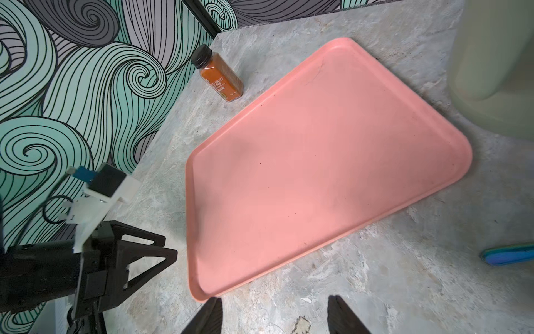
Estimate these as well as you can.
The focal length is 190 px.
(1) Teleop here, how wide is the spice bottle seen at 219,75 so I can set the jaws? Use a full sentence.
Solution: Measured across, the spice bottle seen at 219,75 comes to 2 in.
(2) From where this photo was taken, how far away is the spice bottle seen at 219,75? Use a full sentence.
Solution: Seen from the camera, the spice bottle seen at 219,75 lies at a depth of 15 in.
